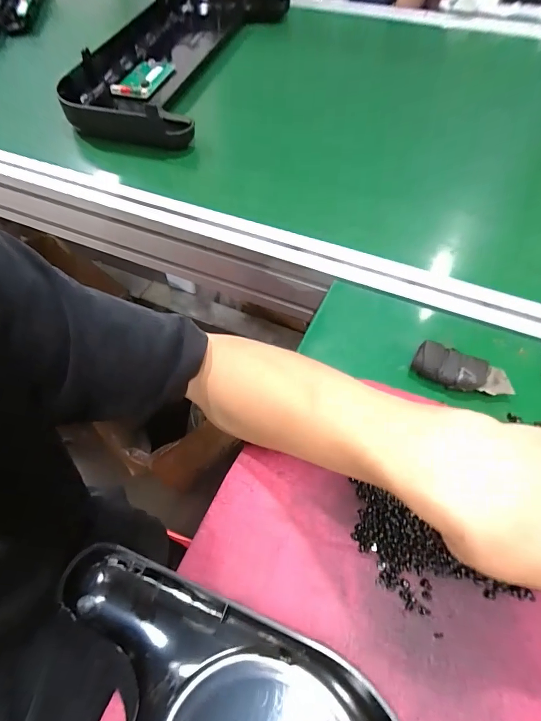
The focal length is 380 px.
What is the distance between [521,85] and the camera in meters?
0.718

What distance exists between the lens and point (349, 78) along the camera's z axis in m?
0.816

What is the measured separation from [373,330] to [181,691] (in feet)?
1.031

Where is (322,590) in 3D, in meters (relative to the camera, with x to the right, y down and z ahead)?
(0.030, 0.140, 0.228)

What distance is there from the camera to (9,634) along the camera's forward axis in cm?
27.6

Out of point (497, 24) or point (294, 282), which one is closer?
point (294, 282)

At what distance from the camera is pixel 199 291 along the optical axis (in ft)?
1.637

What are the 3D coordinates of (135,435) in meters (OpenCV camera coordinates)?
(-0.374, 0.208, 1.013)

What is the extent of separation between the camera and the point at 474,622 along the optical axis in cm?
22.3

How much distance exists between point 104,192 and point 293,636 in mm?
485

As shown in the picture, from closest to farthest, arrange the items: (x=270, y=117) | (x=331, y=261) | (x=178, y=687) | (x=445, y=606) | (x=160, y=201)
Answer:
(x=178, y=687) → (x=445, y=606) → (x=331, y=261) → (x=160, y=201) → (x=270, y=117)

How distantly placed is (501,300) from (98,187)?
0.463 m

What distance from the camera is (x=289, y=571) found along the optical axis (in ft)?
0.758

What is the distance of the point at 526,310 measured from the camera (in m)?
0.369

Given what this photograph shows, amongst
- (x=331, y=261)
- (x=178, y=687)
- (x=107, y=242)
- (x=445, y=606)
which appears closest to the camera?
(x=178, y=687)

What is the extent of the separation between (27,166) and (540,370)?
61.9 cm

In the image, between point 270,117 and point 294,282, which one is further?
point 270,117

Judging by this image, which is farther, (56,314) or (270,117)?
(270,117)

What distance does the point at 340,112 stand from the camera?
35.24 inches

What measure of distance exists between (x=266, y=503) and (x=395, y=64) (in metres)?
0.808

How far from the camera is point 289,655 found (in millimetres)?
204

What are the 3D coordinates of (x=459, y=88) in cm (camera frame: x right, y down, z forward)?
(33.5, -48.6, 75.9)

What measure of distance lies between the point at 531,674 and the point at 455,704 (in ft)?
0.148
